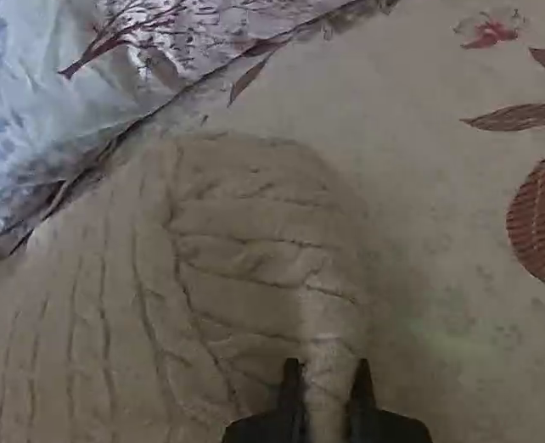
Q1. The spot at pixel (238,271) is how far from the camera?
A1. The depth at the spot at pixel (238,271) is 0.145 m.

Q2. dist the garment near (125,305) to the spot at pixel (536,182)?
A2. The Euclidean distance from the garment near (125,305) to the spot at pixel (536,182) measures 0.129 m.

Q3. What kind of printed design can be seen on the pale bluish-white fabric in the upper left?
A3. It has a print of dark reddish branches with small blossoms or leaves.

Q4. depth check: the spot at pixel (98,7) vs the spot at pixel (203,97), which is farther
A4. When the spot at pixel (98,7) and the spot at pixel (203,97) are compared by camera distance, the farther is the spot at pixel (203,97).

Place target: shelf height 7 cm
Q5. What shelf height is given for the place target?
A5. 7 cm

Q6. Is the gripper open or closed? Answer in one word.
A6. Open

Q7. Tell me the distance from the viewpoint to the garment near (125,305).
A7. The z-distance from the camera to the garment near (125,305) is 0.158 m.

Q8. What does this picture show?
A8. A beige cable-knit item lies on a patterned fabric surface beside a pale printed fabric, with dark gripper fingers at the bottom edge.

